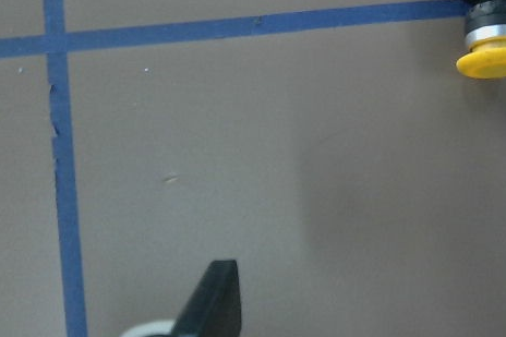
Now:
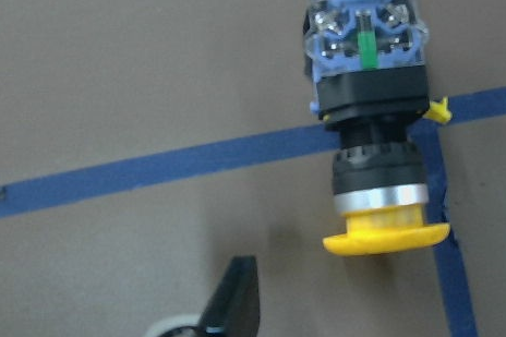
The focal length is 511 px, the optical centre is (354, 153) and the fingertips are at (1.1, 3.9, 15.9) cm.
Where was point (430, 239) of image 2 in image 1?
out of view
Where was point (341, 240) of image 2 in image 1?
[472, 55]
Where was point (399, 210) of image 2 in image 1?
out of view
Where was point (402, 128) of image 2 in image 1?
out of view
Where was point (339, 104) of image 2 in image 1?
out of view
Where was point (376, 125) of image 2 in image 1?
out of view
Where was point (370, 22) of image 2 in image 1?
out of view
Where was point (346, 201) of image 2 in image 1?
[475, 34]
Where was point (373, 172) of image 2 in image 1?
[495, 16]
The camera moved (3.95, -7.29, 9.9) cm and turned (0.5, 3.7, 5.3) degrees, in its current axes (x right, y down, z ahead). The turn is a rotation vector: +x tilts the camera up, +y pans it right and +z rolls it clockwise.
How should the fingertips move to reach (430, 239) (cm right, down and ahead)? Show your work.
In image 1: out of view, so can't triangulate
Estimated depth ≈ 14.4 cm
Right of the camera = (x - centre x) · depth / focal length = (430 - 354) · 14.4 / 511 = 2.1 cm
Down from the camera = (y - centre y) · depth / focal length = (239 - 153) · 14.4 / 511 = 2.4 cm
From the fingertips = (right, down, depth) - fingertips = (2.1, 2.4, 14.4) - (1.1, 3.9, 15.9) = (1.0, -1.5, -1.5) cm
Would closing now pinch that exact spot? maybe
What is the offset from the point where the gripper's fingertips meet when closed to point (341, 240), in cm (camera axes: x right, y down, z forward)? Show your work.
In image 1: (472, 55)
Lens distortion: small
Corrected for the turn = (472, 55) rotated by (-0.5, -3.7, -5.3) degrees = (428, 52)
Disparity in y = 52 - 240 = -188 px
Pixels from centre = 52 - 153 = -101 px
Depth = (focal length · move down - pixels from centre · move ahead) / disparity = (511 · (-7.29) - (-101) · 9.9) / (-188) = (-3725.19 - (-999.9)) / (-188) = -2725.29 / (-188) = 14.5 cm
Right of the camera = (x - centre x) · depth / focal length = (341 - 354) · 14.5 / 511 = -0.4 cm
Down from the camera = (y - centre y) · depth / focal length = (240 - 153) · 14.5 / 511 = 2.5 cm
From the fingertips = (right, down, depth) - fingertips = (-0.4, 2.5, 14.5) - (1.1, 3.9, 15.9) = (-1.5, -1.4, -1.4) cm
Would closing now pinch that exact spot? maybe
